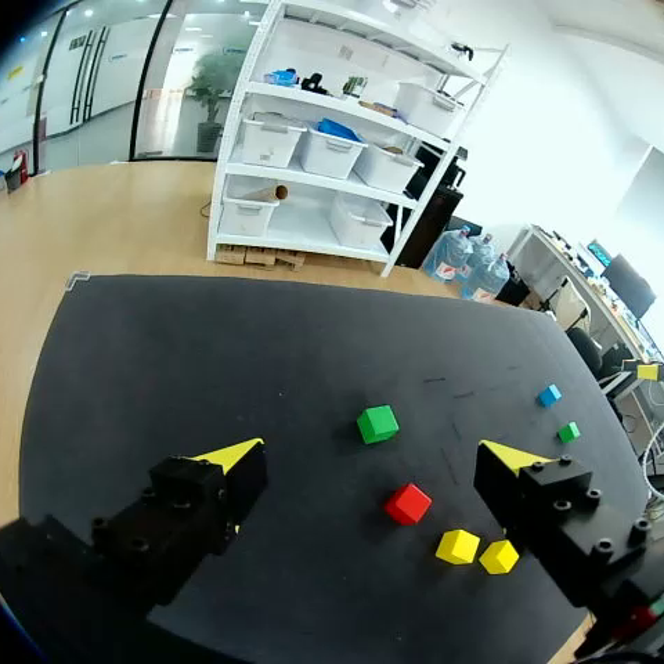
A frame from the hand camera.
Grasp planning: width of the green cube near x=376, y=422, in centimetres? Approximately 4.0 centimetres.
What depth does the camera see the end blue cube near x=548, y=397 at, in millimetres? Approximately 476 millimetres.
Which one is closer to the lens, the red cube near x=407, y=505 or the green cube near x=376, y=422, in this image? The red cube.
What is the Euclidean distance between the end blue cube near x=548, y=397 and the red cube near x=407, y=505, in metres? Approximately 0.388 metres.
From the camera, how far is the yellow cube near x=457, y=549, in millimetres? Approximately 222 millimetres.
